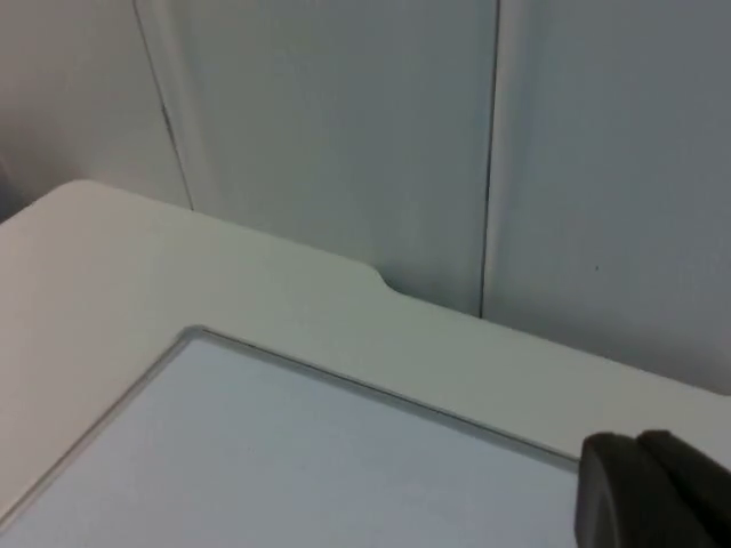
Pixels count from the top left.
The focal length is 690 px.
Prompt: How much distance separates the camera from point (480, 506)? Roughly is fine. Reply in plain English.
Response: Estimated at 21 in.

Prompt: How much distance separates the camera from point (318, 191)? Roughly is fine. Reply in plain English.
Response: Estimated at 29 in.

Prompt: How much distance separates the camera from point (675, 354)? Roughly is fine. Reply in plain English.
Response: Estimated at 25 in.

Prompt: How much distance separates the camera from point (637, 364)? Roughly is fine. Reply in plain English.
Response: Estimated at 27 in.

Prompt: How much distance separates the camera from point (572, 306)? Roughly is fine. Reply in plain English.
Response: Estimated at 26 in.

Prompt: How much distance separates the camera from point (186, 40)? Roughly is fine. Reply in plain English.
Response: Estimated at 27 in.

